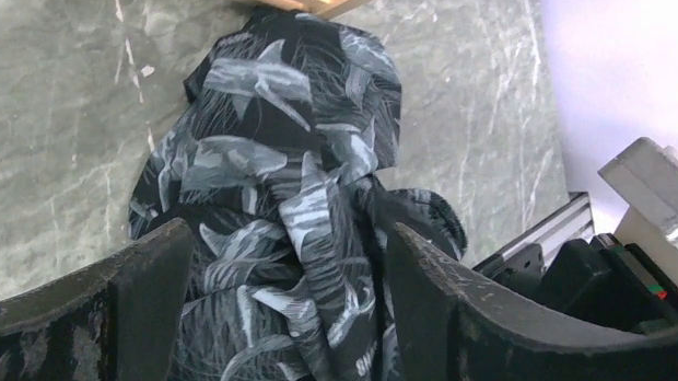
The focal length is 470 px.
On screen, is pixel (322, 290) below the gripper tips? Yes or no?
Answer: Yes.
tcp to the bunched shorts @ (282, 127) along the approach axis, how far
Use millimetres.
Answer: 98 millimetres.
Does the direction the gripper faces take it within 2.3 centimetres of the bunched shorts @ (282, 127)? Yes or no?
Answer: No.
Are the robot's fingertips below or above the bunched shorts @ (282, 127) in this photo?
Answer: Below.
